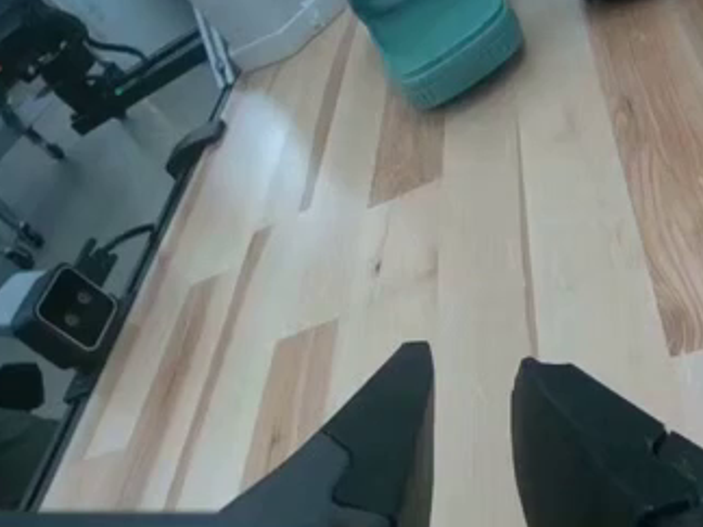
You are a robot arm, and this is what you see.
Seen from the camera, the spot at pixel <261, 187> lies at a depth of 0.475 m.
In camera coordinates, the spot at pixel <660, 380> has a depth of 0.213 m.
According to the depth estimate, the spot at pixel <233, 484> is 0.297 m from the camera.
